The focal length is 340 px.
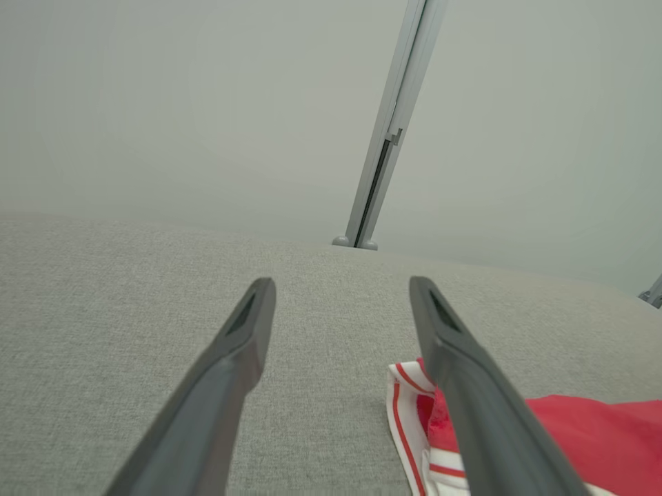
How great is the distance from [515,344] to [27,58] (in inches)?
33.19

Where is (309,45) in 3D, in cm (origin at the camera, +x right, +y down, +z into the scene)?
(-3.7, -36.3, 62.0)

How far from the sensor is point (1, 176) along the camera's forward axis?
65.9cm

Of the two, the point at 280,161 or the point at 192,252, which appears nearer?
the point at 192,252

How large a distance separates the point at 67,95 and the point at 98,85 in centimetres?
5.8

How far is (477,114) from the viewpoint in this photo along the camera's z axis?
709 millimetres

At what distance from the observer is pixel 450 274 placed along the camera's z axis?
0.450 meters

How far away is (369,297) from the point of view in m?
0.343

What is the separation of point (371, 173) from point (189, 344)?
587mm

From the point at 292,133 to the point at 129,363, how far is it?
1.834 ft

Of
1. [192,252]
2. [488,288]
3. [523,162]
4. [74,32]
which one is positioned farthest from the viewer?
[523,162]

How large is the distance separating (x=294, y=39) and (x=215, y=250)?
44.3cm

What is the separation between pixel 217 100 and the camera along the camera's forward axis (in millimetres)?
645

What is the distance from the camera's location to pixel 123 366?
21.6cm

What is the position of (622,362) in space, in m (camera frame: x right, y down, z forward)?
(0.313, 0.122, 0.332)

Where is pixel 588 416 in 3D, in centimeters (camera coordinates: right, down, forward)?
(17.9, 11.7, 21.5)

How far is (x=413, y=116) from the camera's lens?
0.699m

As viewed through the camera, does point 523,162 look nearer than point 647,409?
No

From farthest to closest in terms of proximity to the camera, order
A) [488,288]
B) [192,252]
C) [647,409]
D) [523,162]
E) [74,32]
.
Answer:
[523,162]
[74,32]
[488,288]
[192,252]
[647,409]

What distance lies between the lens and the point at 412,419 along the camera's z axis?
0.667ft

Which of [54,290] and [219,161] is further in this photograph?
[219,161]

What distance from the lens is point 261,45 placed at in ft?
2.007

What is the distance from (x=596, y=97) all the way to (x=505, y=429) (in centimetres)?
94.2
